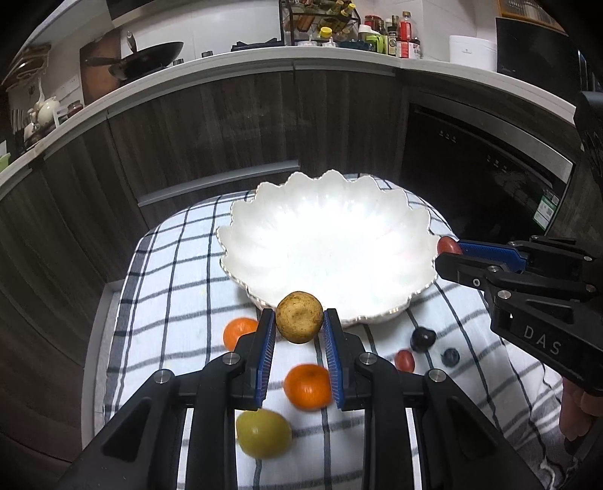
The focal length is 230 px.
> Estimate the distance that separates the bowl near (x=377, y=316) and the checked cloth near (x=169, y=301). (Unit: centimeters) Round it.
Just about 26 centimeters.
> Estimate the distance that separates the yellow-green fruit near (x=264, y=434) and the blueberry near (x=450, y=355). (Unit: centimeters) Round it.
Just about 20 centimeters.
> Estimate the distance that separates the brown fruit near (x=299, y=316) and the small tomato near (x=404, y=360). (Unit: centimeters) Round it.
Just about 16 centimeters.
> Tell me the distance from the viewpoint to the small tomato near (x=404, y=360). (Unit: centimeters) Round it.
Depth: 20 centimeters.
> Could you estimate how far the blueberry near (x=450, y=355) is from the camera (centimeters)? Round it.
Its depth is about 19 centimeters.
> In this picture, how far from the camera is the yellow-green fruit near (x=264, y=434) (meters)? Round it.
Around 0.14 meters.
